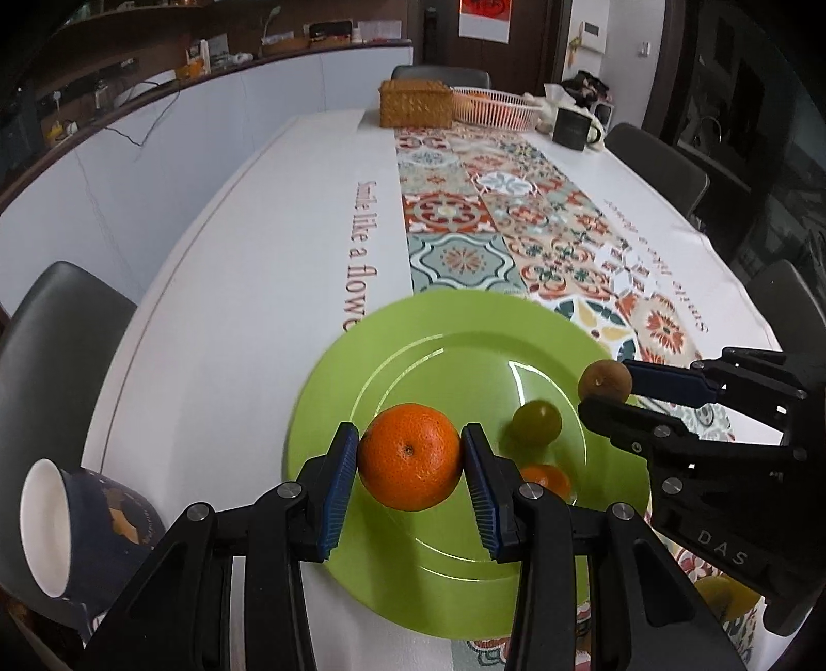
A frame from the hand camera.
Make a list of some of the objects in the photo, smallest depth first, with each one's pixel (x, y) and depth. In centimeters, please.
- green plate: [468, 356], 20.9 cm
- brown wicker box: [404, 103], 51.3 cm
- black mug: [572, 129], 52.7 cm
- white plastic basket: [490, 108], 55.0 cm

